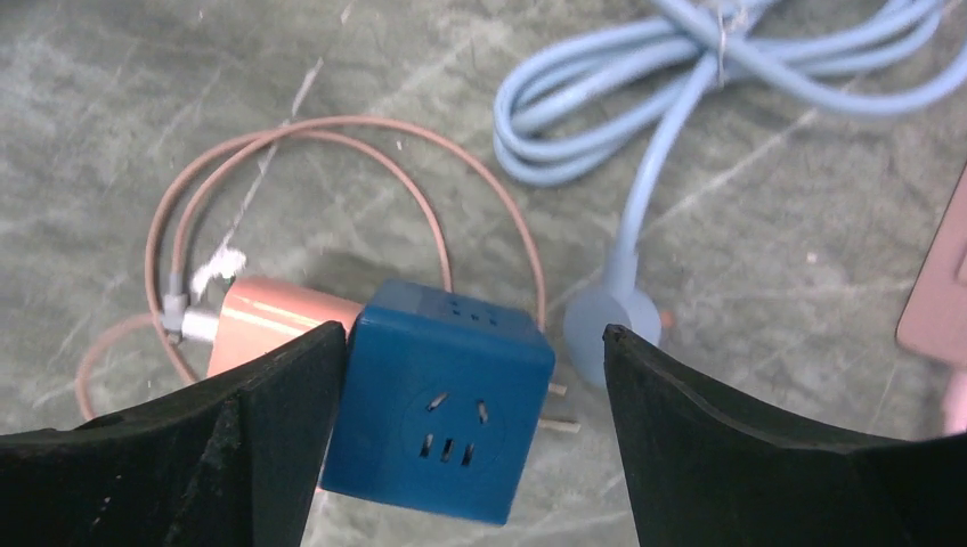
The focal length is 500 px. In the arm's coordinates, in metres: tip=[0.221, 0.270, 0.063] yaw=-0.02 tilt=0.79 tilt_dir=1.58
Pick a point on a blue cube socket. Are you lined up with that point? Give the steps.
Blue cube socket: pixel (452, 353)
Spot straight below the gripper: (473, 333)
Gap right in the image ≈ -0.006 m
Gap up in the image ≈ -0.004 m
Image right, in the arm's axes = (cos(yaw), sin(yaw)) = (cos(-0.02), sin(-0.02)) = (1.000, -0.020)
Image up, in the arm's axes = (-sin(yaw), cos(yaw)) = (0.020, 1.000)
Move = gap right × image right + gap up × image up = -0.006 × (1.000, -0.020) + (-0.004) × (0.020, 1.000) = (-0.006, -0.004) m
Goal = tip + move = (0.221, 0.270) + (-0.006, -0.004) = (0.215, 0.266) m
Distance to move = √((-0.006)² + (-0.004)²) = 0.007 m
Lined up (within 0.02 m)? 0.007 < 0.02, so yes
